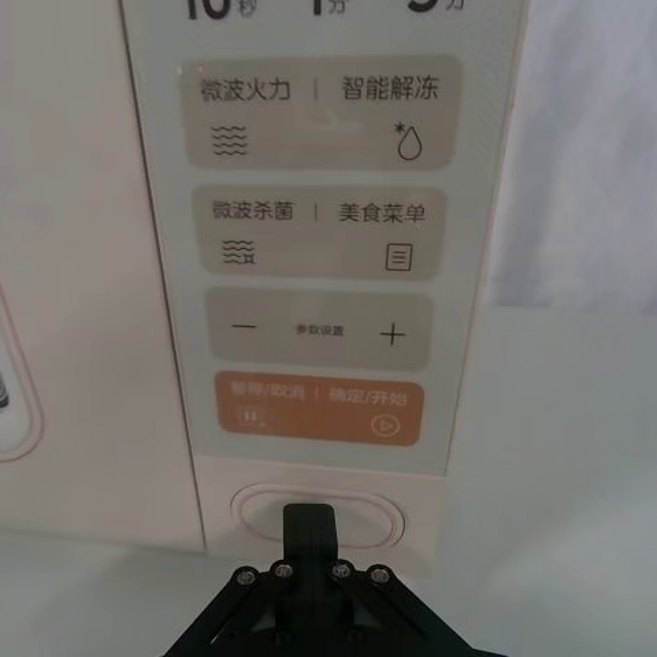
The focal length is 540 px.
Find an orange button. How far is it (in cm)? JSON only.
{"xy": [316, 405], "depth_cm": 15.3}
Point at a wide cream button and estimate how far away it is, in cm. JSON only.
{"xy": [377, 513], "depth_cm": 17.4}
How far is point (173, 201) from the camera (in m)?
0.13
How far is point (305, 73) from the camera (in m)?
0.11
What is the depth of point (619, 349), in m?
0.33
